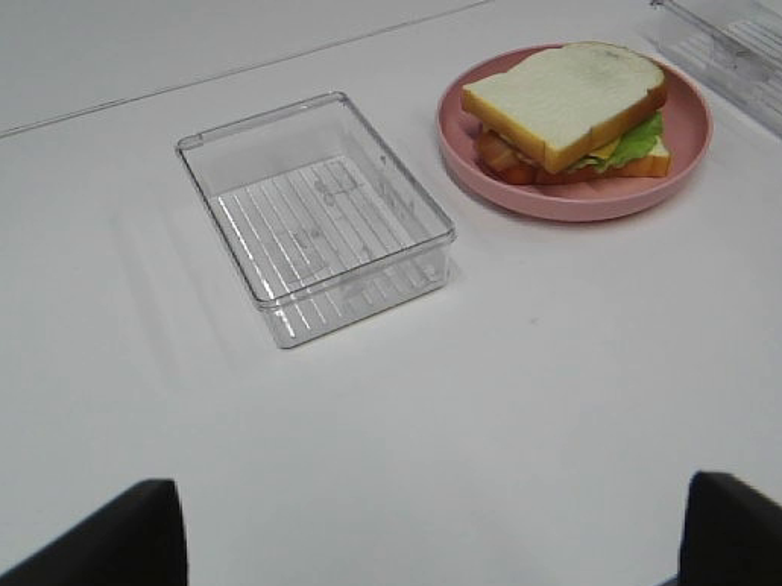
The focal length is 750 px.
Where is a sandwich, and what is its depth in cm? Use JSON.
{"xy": [571, 114], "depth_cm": 52.6}
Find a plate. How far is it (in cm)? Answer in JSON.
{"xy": [618, 196], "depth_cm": 51.5}
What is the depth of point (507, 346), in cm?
46.5
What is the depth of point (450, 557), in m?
0.376
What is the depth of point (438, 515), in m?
0.392
